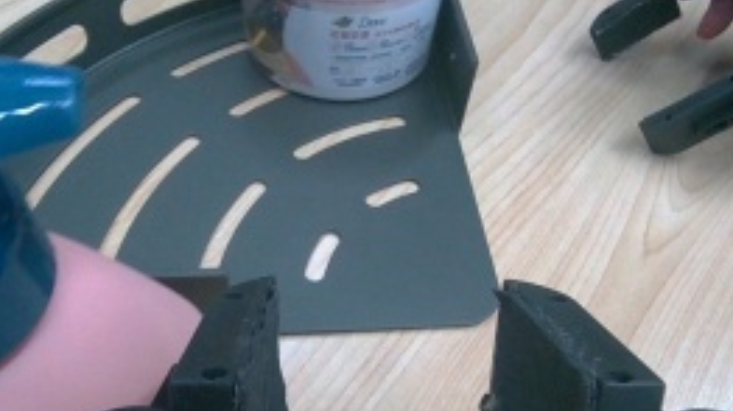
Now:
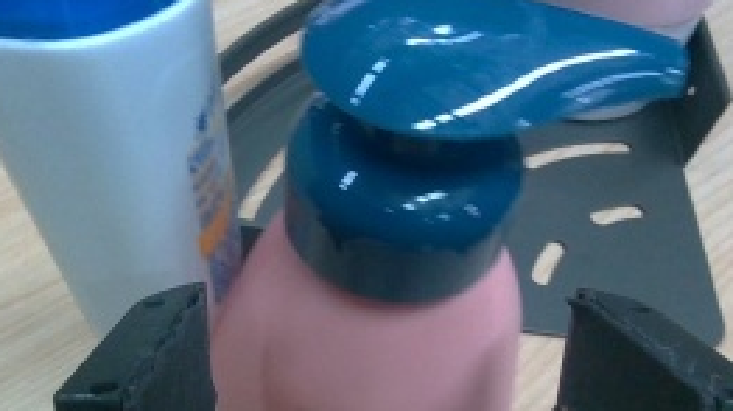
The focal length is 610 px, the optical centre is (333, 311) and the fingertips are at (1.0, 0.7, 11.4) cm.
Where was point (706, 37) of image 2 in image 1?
out of view
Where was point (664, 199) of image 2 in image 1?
[439, 170]
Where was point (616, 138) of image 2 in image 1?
[391, 113]
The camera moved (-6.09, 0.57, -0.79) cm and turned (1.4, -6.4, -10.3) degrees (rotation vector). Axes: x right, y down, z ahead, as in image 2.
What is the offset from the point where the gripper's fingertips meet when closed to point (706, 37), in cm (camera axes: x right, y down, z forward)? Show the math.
Same point in image 1: out of view, so can't triangulate
Depth ≈ 26.9 cm
Right of the camera ≈ 16.7 cm
Down from the camera ≈ -12.2 cm
Offset = (right, down, depth) − fingertips = (16.7, -12.2, 26.9) − (1.0, 0.7, 11.4) = (15.7, -12.9, 15.5) cm
Would closing now pinch that exact spot? no
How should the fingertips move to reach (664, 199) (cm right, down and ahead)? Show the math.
Same point in image 1: (439, 170)
Lens distortion: small
Without the rotation = (439, 170) rotated by (-1.4, 6.4, 10.3) degrees = (533, 210)
Disparity in x = 533 − 664 = -131 px
Pixels from centre = 533 − 333 = 200 px
Depth = (focal length × move right − pixels from centre × move ahead) ÷ disparity = (610 × (-6.09) − 200 × (-0.79)) ÷ (-131) = (-3714.9 − (-158)) ÷ (-131) = -3556.9 ÷ (-131) = 27.2 cm
Right of the camera ≈ 15.0 cm
Down from the camera ≈ -5.0 cm
Offset = (right, down, depth) − fingertips = (15.0, -5.0, 27.2) − (1.0, 0.7, 11.4) = (14.0, -5.7, 15.8) cm
Would closing now pinch that exact spot? no
